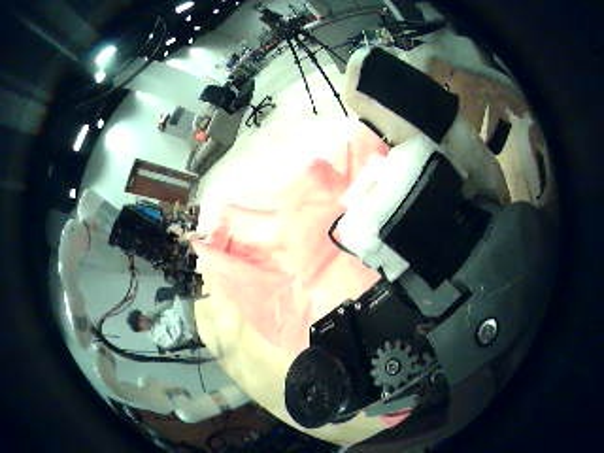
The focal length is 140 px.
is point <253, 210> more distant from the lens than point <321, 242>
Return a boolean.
true

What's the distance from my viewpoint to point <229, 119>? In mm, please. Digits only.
2269

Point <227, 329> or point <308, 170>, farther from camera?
point <227, 329>

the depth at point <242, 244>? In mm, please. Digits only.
341

